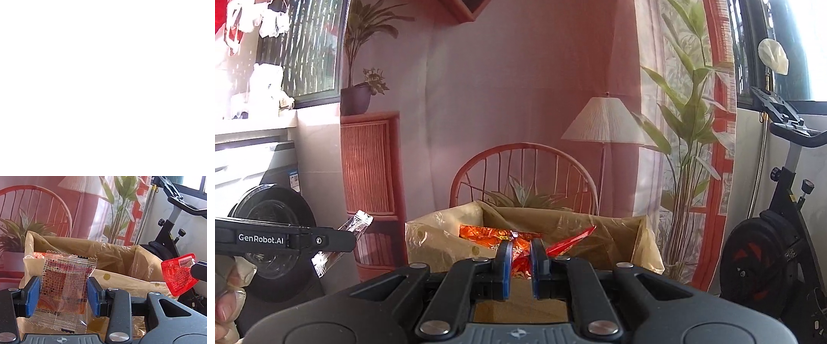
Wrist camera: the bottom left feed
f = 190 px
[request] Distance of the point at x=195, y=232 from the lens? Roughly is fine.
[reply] 1389 mm
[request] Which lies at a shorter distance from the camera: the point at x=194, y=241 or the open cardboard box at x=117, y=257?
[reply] the open cardboard box at x=117, y=257
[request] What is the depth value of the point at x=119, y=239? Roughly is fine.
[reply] 1057 mm
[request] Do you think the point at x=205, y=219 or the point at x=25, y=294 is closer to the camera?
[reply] the point at x=25, y=294
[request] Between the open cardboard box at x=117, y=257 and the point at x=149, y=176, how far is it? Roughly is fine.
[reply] 721 mm
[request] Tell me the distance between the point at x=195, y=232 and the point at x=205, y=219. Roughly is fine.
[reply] 129 mm
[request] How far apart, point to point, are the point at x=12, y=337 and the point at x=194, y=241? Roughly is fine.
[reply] 1545 mm
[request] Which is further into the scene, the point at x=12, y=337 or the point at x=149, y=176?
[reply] the point at x=149, y=176
